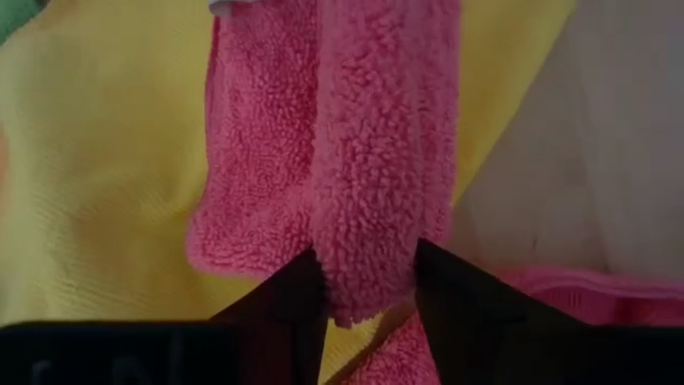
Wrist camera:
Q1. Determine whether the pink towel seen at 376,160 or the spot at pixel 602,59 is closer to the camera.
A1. the pink towel seen at 376,160

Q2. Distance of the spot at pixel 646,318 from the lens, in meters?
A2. 0.113 meters

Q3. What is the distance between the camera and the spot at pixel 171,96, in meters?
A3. 0.145 meters

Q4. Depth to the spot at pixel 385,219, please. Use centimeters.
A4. 9.3 centimeters

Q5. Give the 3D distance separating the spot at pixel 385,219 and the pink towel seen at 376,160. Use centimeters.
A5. 1.6 centimeters

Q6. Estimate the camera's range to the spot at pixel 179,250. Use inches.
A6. 5.4 inches

